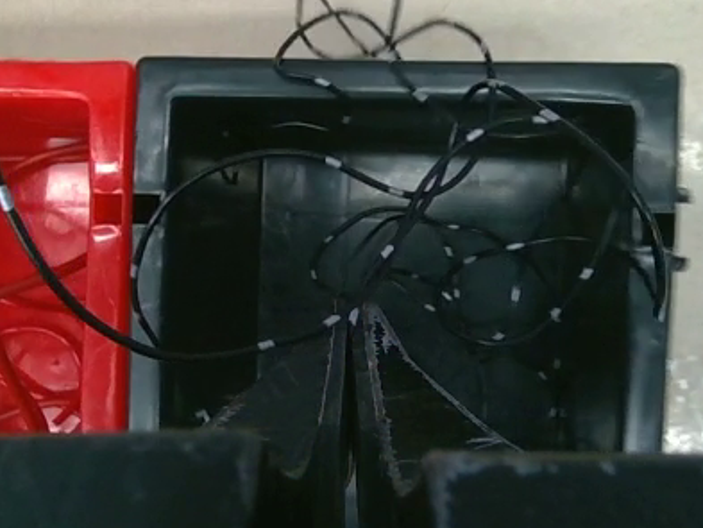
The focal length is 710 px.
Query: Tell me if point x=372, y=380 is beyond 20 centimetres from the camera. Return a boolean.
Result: false
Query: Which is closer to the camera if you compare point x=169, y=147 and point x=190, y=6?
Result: point x=169, y=147
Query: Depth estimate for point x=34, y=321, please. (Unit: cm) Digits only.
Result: 24.5
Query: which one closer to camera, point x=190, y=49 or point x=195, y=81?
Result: point x=195, y=81
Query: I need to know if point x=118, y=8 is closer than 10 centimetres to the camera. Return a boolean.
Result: false
